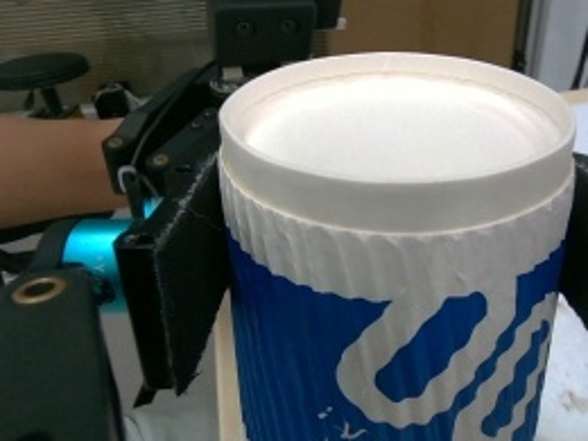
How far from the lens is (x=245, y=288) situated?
86mm

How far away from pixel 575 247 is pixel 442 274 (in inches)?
1.58

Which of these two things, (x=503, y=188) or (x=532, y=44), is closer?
(x=503, y=188)

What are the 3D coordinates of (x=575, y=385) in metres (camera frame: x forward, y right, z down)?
(0.261, 0.158, 0.093)

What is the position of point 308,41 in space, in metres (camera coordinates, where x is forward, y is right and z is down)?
(0.209, 0.007, -0.076)

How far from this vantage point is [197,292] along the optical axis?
0.09m

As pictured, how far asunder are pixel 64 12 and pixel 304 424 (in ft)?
8.89

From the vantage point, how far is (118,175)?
183mm

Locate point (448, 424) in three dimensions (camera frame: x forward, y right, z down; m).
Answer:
(0.078, 0.025, 0.033)

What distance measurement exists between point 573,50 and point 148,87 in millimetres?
2023

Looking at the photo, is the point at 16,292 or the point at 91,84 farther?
the point at 91,84

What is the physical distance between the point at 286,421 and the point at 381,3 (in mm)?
1915

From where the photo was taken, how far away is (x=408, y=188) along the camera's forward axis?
0.06 metres

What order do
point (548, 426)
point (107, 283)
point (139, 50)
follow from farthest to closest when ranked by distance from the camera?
1. point (139, 50)
2. point (548, 426)
3. point (107, 283)

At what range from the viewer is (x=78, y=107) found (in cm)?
221.8

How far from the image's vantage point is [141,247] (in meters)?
0.07

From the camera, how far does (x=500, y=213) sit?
0.07m

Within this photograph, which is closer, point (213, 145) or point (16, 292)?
point (16, 292)

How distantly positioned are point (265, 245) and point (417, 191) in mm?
25

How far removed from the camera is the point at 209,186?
93mm

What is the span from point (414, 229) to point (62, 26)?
2736 millimetres

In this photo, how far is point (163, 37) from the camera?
2503 mm

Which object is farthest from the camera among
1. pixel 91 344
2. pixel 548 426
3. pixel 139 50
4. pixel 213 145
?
pixel 139 50
